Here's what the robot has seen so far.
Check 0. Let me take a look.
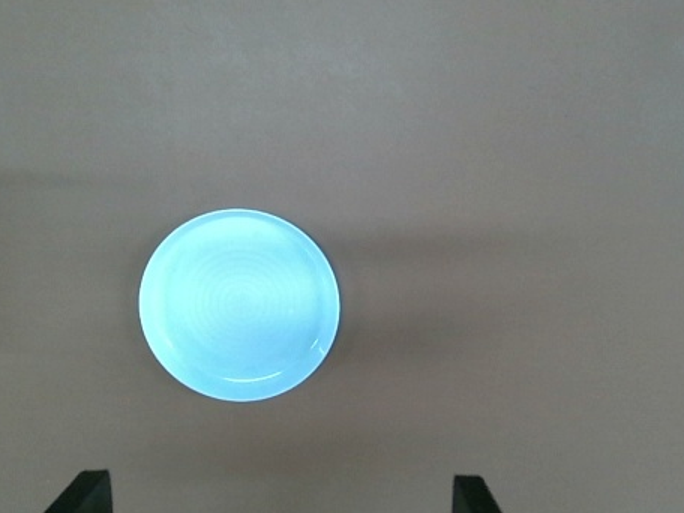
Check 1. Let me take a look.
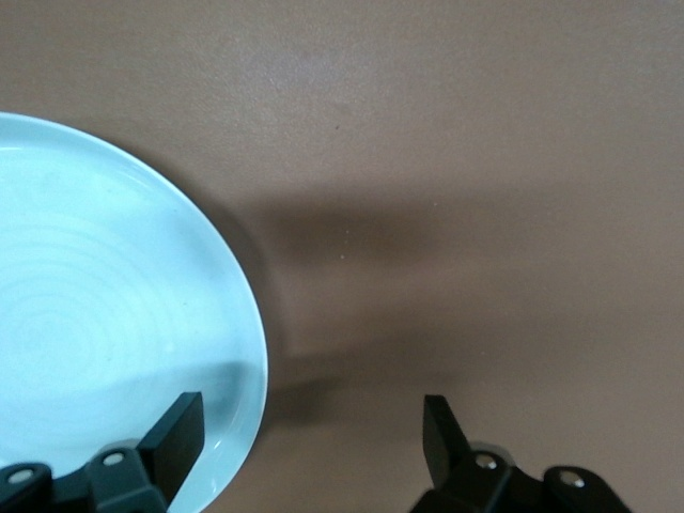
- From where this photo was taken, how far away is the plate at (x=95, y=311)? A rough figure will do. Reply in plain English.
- I'd estimate 0.17 m.
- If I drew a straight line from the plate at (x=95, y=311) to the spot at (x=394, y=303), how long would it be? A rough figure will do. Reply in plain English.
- roughly 0.13 m
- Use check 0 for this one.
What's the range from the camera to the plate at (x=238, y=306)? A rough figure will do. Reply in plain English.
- Close to 0.55 m.
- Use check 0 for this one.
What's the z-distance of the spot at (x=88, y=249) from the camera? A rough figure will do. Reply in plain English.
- Around 0.53 m.
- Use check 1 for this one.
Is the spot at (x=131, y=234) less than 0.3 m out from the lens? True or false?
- True
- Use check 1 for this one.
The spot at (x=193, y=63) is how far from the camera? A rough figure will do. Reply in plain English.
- Roughly 0.15 m.
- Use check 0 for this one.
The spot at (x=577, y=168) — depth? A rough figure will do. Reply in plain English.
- Approximately 0.55 m.
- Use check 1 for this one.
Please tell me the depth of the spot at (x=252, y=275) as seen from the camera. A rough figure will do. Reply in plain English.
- The spot at (x=252, y=275) sits about 0.17 m away.
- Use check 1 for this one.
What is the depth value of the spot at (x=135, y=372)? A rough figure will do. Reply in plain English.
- Somewhere near 0.18 m.
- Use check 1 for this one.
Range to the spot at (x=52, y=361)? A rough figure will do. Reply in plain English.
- That's 0.17 m.
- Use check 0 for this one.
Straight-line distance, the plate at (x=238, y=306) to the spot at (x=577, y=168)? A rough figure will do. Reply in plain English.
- Looks like 0.34 m.
